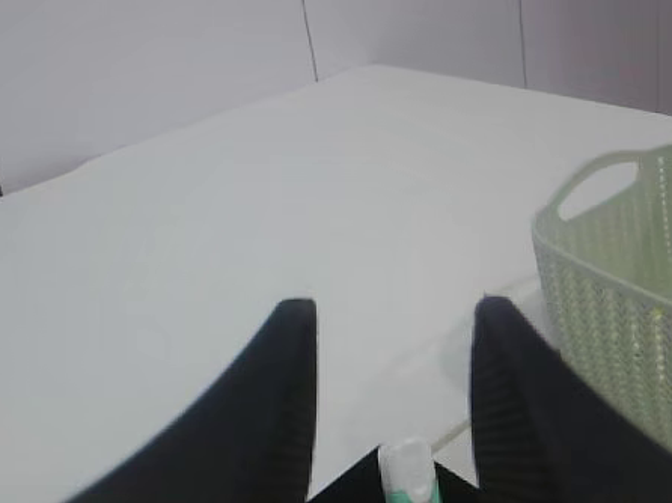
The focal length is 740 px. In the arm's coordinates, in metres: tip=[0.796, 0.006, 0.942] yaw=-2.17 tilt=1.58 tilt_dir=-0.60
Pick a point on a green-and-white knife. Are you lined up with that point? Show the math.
Green-and-white knife: pixel (407, 488)
Where the gripper would land if it went straight down: below the image
Error right in the image ≈ -0.002 m
Error up in the image ≈ 0.057 m
Image right, in the arm's axes = (cos(yaw), sin(yaw)) = (cos(-2.17), sin(-2.17)) = (-0.564, -0.826)
Image up, in the arm's axes = (-sin(yaw), cos(yaw)) = (0.826, -0.564)
Move = error right × image right + error up × image up = -0.002 × (-0.564, -0.826) + 0.057 × (0.826, -0.564) = (0.048, -0.030) m
Target = tip + move = (0.796, 0.006) + (0.048, -0.030) = (0.844, -0.024) m
Length of the move = √(0.048² + (-0.030)²) = 0.057 m
Lined up (within 0.02 m)? 0.057 ≥ 0.02, so no
